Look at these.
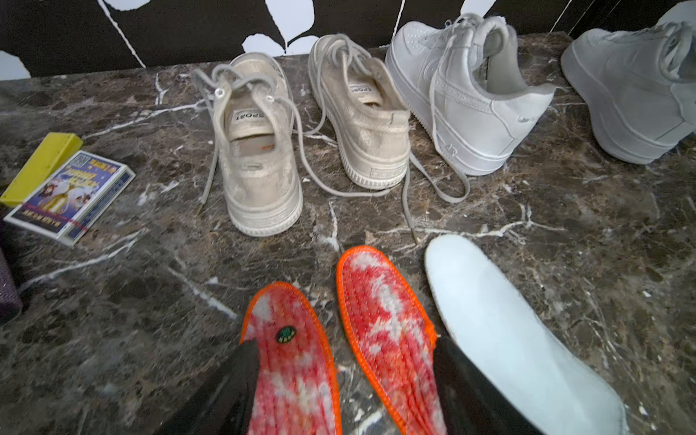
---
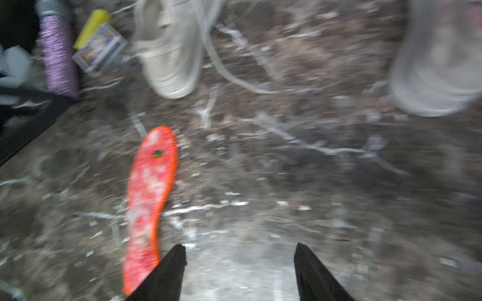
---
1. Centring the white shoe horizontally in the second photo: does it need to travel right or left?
Right.
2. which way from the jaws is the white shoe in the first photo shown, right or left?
Right.
